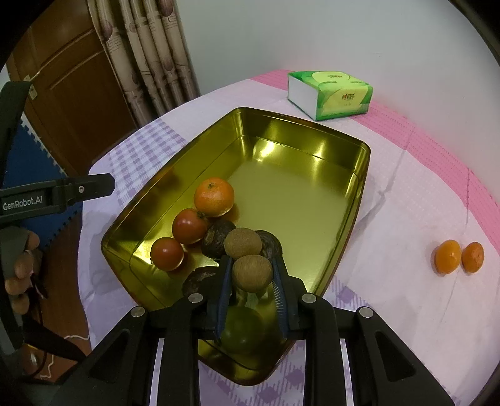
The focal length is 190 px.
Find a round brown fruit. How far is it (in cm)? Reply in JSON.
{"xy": [252, 272], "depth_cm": 10.7}
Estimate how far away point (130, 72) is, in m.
0.632
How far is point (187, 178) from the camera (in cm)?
21.2
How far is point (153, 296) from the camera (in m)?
0.150
